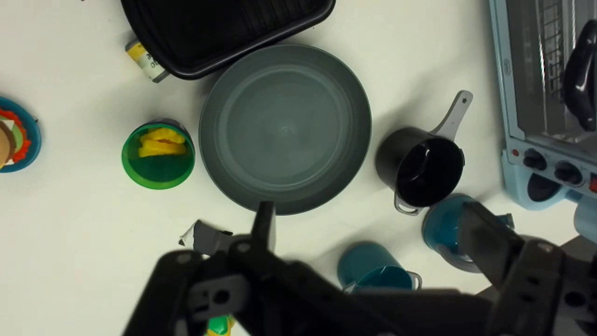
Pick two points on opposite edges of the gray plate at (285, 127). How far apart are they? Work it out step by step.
True size ≈ 25.1 cm
Opposite edges: (202, 115), (369, 142)
Size in pixels = √((369 - 202)² + (142 - 115)²) = 169 px
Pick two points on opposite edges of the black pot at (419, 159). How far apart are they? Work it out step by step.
True size ≈ 10.7 cm
Opposite edges: (421, 130), (455, 186)
Size in pixels = √((455 - 421)² + (186 - 130)²) = 66 px
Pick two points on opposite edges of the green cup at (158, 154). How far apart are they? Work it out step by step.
True size ≈ 8.6 cm
Opposite edges: (125, 169), (191, 141)
Size in pixels = √((191 - 125)² + (169 - 141)²) = 72 px
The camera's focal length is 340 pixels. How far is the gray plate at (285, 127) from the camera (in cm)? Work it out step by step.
Depth = focal length · true size / size in pixels = 340 · 25.1 / 169 = 50.5 cm
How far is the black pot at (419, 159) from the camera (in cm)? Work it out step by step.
Depth = focal length · true size / size in pixels = 340 · 10.7 / 66 = 55.1 cm
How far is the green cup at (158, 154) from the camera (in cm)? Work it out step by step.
Depth = focal length · true size / size in pixels = 340 · 8.6 / 72 = 40.6 cm
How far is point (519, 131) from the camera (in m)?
0.59
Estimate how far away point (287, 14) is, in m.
0.46
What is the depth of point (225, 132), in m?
0.49
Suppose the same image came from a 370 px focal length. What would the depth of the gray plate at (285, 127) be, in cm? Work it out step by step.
Depth = focal length · true size / size in pixels = 370 · 25.1 / 169 = 55.0 cm
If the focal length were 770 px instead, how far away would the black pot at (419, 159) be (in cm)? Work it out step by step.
Depth = focal length · true size / size in pixels = 770 · 10.7 / 66 = 124.8 cm
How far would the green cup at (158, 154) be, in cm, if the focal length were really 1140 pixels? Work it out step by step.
Depth = focal length · true size / size in pixels = 1140 · 8.6 / 72 = 136.2 cm
